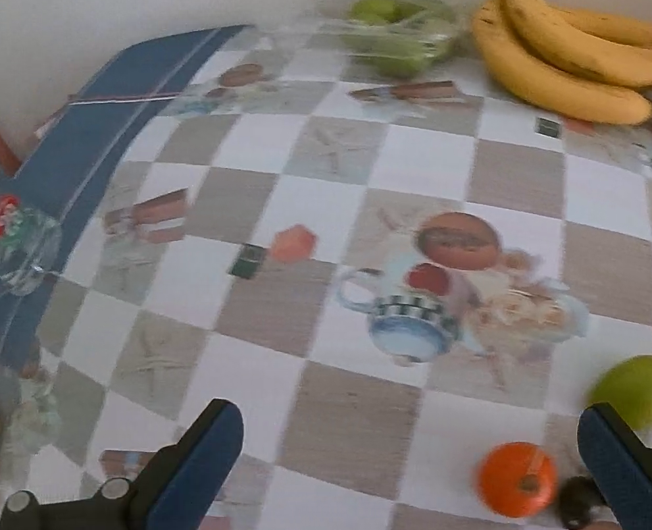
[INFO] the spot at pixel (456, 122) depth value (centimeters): 28.0
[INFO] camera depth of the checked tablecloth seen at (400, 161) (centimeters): 27.1
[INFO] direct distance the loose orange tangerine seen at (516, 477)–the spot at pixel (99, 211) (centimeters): 36.9
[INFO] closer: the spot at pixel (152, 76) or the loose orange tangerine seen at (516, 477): loose orange tangerine seen at (516, 477)
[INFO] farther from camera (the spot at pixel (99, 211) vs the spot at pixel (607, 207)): spot at pixel (99, 211)
